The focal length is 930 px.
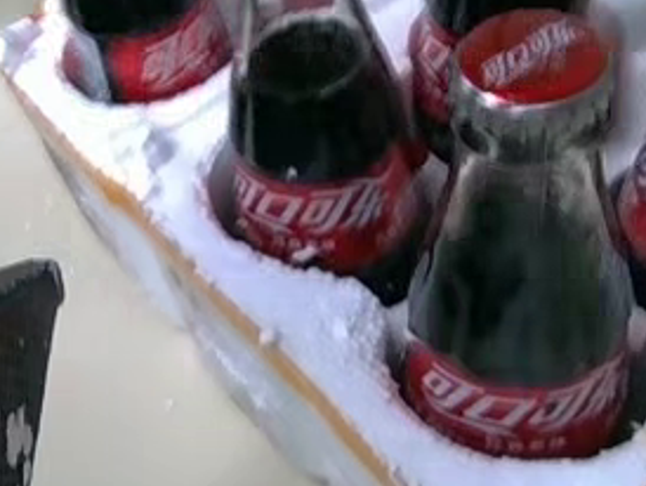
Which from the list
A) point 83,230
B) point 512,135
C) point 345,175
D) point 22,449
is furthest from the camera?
point 83,230

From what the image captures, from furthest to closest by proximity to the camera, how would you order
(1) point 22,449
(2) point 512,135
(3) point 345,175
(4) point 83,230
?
(4) point 83,230 → (3) point 345,175 → (2) point 512,135 → (1) point 22,449

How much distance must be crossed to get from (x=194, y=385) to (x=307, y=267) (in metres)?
0.101

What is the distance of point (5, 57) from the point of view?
1.024ft

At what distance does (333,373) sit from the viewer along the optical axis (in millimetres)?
222

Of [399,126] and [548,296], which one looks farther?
[399,126]

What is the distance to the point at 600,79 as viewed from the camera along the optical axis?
0.163 m

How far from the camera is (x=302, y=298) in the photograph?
0.236 m

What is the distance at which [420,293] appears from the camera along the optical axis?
204 millimetres

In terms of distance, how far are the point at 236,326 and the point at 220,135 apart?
0.069 metres

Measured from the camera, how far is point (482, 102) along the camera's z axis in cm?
16.4

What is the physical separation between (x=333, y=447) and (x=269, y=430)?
6.3 cm

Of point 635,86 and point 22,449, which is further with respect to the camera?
point 635,86

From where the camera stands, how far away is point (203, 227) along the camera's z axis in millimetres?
257

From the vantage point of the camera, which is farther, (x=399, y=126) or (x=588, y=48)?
(x=399, y=126)

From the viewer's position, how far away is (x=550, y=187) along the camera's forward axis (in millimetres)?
173

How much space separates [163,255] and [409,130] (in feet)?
0.266

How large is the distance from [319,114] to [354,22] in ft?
0.078

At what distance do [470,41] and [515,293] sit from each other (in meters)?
0.050

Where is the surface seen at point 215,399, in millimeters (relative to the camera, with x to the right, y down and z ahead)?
(-38, 56, 329)

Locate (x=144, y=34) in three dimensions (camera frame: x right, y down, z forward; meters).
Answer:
(-0.056, -0.065, 0.287)

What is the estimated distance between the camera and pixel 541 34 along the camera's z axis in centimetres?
17.0

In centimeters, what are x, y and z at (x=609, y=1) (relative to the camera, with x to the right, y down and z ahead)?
(8.9, -7.6, 29.8)
